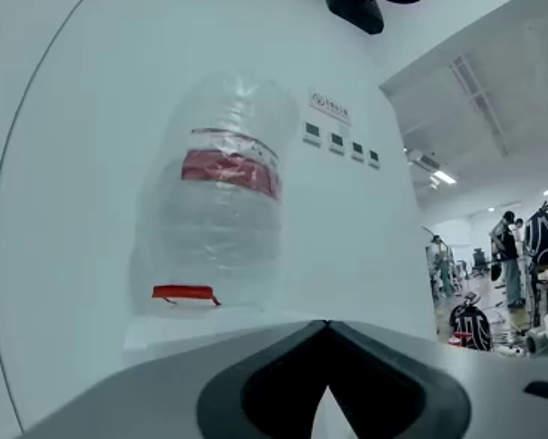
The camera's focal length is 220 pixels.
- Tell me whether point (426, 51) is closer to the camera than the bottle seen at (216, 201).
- Nope
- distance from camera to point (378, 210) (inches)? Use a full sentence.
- In camera coordinates, point (378, 210) has a depth of 40 inches.
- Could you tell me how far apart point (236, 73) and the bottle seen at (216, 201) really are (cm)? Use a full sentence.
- Point (236, 73) and the bottle seen at (216, 201) are 29 centimetres apart.
